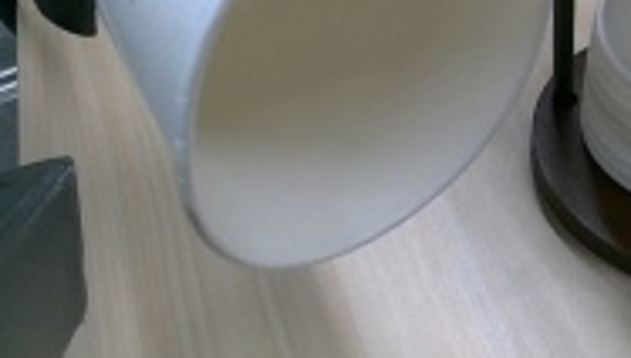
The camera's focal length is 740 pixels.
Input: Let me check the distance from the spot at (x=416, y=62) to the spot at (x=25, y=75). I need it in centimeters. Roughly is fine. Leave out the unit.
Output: 26
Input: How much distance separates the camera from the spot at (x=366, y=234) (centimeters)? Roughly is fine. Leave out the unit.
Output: 13
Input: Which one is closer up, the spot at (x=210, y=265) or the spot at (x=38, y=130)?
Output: spot at (x=210, y=265)
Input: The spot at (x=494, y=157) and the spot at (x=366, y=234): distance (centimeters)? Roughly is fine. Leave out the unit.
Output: 14
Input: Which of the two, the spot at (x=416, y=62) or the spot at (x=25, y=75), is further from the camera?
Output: spot at (x=25, y=75)
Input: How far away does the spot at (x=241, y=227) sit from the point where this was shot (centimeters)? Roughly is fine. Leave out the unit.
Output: 12
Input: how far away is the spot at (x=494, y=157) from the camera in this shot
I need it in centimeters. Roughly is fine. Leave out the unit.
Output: 26
